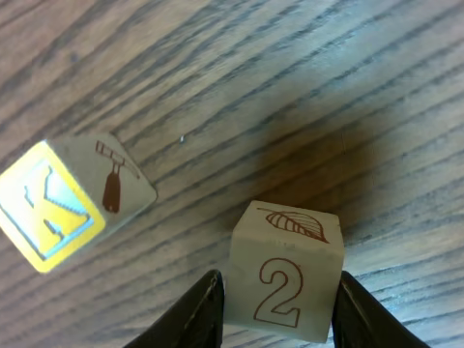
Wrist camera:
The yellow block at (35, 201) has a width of twenty-nine millimetres.
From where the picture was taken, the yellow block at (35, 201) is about eighty-seven millimetres away.
